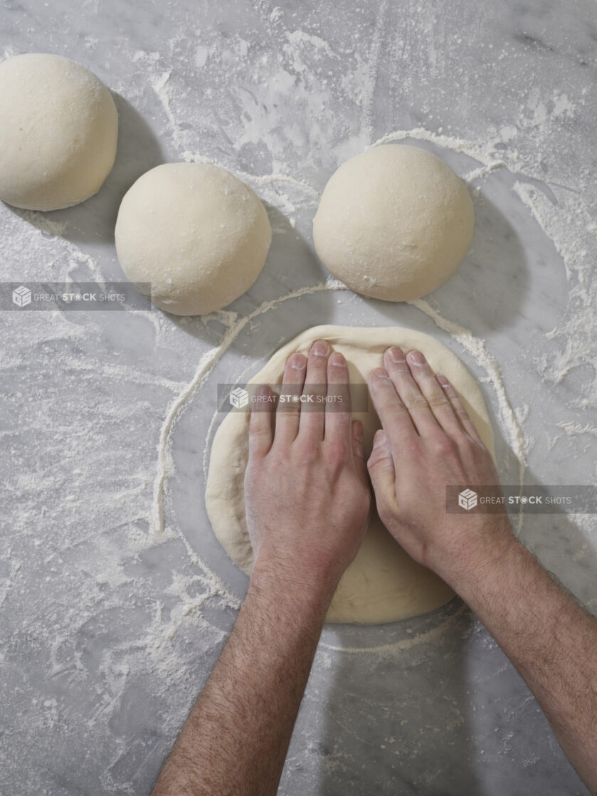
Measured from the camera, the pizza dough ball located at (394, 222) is 51.3 centimetres away.
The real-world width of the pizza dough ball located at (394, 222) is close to 12.2 centimetres.
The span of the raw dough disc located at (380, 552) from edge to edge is 23.1 centimetres.
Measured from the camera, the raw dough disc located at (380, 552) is 55.4 centimetres away.
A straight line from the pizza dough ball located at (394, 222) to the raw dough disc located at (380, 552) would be 25.8 centimetres long.
